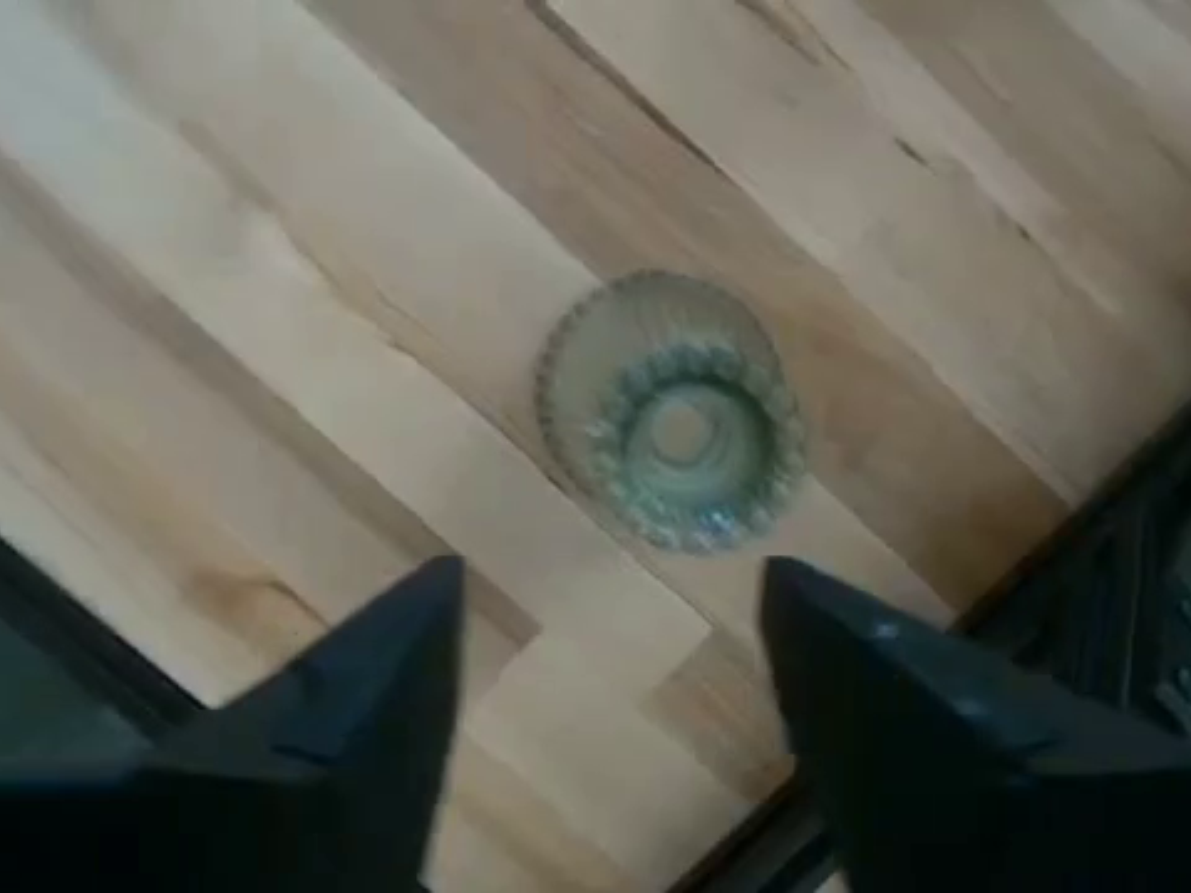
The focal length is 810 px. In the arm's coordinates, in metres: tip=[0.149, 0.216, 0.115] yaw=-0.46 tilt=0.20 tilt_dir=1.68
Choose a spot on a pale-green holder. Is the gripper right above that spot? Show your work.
Pale-green holder: pixel (673, 445)
Where the gripper would land: (636, 425)
Gap right in the image ≈ 0.011 m
Gap up in the image ≈ -0.006 m
Image right, in the arm's axes = (cos(yaw), sin(yaw)) = (cos(-0.46), sin(-0.46)) = (0.896, -0.444)
Image up, in the arm's axes = (-sin(yaw), cos(yaw)) = (0.444, 0.896)
Move = gap right · image right + gap up · image up = 0.011 · (0.896, -0.444) + (-0.006) · (0.444, 0.896) = (0.007, -0.010) m
Target = tip + move = (0.149, 0.216) + (0.007, -0.010) = (0.156, 0.206) m
Distance to move = √(0.007² + (-0.010)²) = 0.012 m
Lined up (within 0.02 m)? 0.012 < 0.02, so yes
